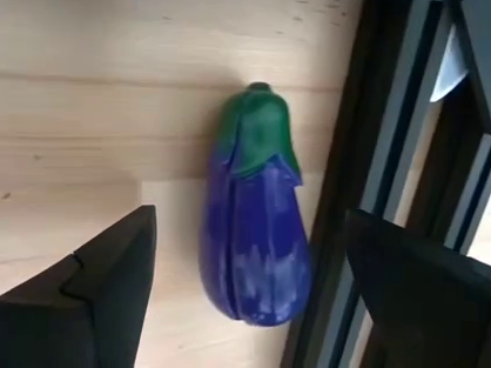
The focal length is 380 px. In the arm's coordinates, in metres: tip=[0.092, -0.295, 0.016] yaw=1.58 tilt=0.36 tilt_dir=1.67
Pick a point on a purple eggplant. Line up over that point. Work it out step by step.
Purple eggplant: at (257, 227)
Going straight down, the gripper lands at: (241, 217)
Offset right in the image ≈ 0.005 m
Offset up in the image ≈ -0.002 m
Image right, in the arm's axes = (cos(yaw), sin(yaw)) = (cos(1.58), sin(1.58)) = (-0.009, 1.000)
Image up, in the arm's axes = (-sin(yaw), cos(yaw)) = (-1.000, -0.009)
Move = offset right × image right + offset up × image up = 0.005 × (-0.009, 1.000) + (-0.002) × (-1.000, -0.009) = (0.002, 0.005) m
Target = tip + move = (0.092, -0.295) + (0.002, 0.005) = (0.094, -0.290) m
Length of the move = √(0.002² + 0.005²) = 0.005 m
Lined up before the move (within 0.02 m)? 0.005 < 0.02, so yes
